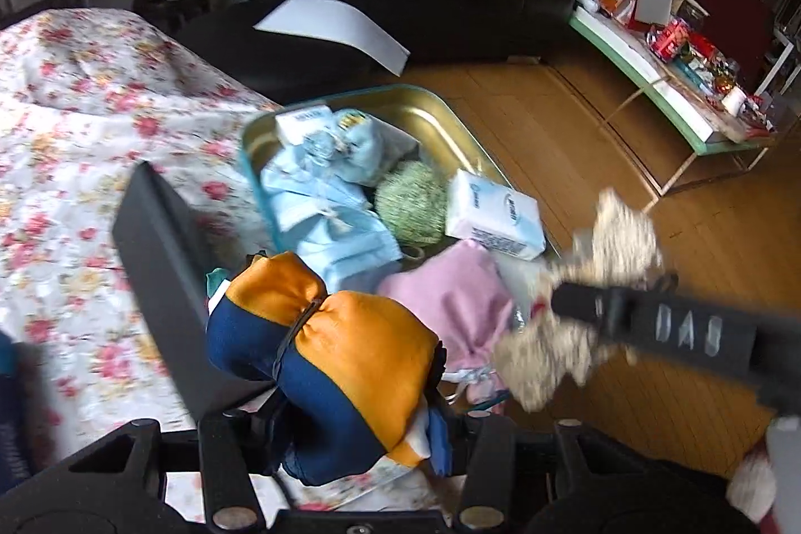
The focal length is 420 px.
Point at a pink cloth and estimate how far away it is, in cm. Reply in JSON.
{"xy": [445, 296], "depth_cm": 25.5}
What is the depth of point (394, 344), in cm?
12.2
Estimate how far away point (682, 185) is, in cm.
99.8
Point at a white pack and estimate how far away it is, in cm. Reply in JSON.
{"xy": [497, 219], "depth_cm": 27.9}
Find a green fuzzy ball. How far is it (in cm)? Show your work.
Position in the image: (409, 204)
Opposite edges: (392, 169), (445, 241)
Size in pixels = sqrt((445 - 392)^2 + (241 - 169)^2) = 89 px
Actual size: about 6.6 cm
Depth = focal length * actual size / size in pixels = 420 * 6.6 / 89 = 31.1 cm
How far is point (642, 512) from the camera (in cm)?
5.2
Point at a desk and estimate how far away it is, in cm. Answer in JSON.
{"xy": [47, 167], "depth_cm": 30.2}
